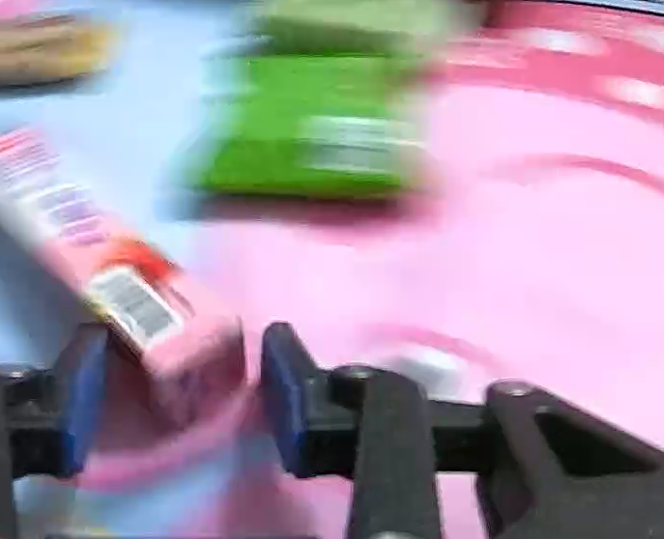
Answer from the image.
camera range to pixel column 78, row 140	25.8 cm
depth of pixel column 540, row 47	30.2 cm
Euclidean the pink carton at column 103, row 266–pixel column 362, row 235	8.8 cm
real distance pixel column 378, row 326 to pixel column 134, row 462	7.0 cm
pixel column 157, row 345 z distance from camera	13.2 cm
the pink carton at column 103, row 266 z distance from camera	14.3 cm
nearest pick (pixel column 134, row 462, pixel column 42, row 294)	Pixel column 134, row 462
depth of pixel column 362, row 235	21.1 cm
